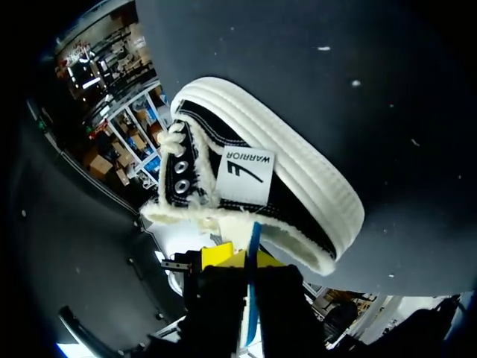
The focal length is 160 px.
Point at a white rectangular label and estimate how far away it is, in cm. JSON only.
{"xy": [246, 169], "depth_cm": 9.8}
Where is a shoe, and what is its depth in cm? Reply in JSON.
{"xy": [311, 215], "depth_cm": 8.9}
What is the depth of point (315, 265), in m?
0.108
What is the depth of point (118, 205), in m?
3.043
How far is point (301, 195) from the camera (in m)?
0.091
